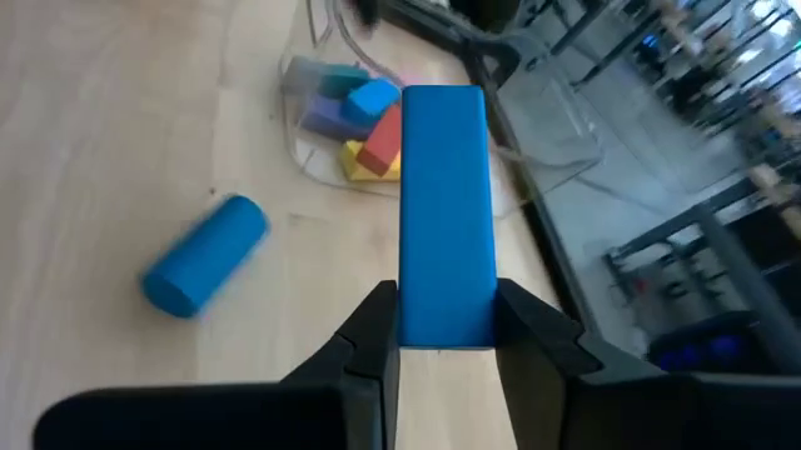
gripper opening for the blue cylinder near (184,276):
2.8 centimeters.
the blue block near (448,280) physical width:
2.3 centimeters.
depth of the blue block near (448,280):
9.8 centimeters.
